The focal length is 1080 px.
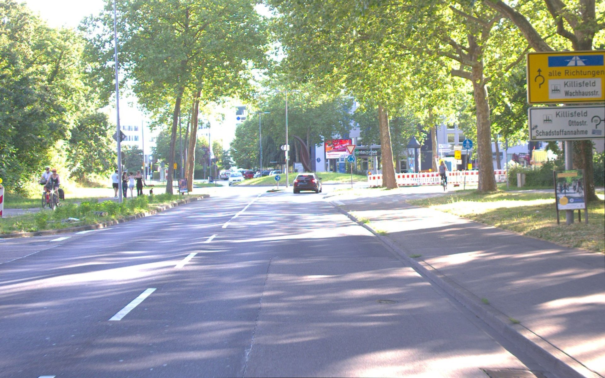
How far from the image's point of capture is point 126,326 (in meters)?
10.3

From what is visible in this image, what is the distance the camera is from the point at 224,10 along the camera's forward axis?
198 feet

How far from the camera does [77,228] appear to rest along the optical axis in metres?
29.3

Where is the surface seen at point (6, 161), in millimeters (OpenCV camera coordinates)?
(-15535, -1258, 57117)

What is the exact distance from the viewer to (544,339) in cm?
930

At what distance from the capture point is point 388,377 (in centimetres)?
806

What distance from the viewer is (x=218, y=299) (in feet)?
41.1

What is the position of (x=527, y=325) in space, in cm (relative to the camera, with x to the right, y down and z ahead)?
(215, 132, 1024)

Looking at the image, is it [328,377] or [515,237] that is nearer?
[328,377]

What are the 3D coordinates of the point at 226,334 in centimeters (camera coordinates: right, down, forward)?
(-68, 136, 992)

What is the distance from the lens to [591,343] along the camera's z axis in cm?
886

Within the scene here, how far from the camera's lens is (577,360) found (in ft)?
26.9

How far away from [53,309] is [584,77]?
50.7 ft

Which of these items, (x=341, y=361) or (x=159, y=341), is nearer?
(x=341, y=361)

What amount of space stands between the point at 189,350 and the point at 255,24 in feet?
178

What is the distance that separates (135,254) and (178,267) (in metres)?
3.75

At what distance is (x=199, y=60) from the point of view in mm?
64856

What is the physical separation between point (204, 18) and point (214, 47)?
267 centimetres

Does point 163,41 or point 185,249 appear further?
point 163,41

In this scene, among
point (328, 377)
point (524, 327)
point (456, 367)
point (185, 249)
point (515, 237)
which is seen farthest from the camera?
point (515, 237)

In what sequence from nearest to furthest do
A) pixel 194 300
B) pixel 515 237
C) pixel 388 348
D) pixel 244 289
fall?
1. pixel 388 348
2. pixel 194 300
3. pixel 244 289
4. pixel 515 237

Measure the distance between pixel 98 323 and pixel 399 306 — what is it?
3561mm

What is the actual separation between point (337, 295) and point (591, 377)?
5.82 meters
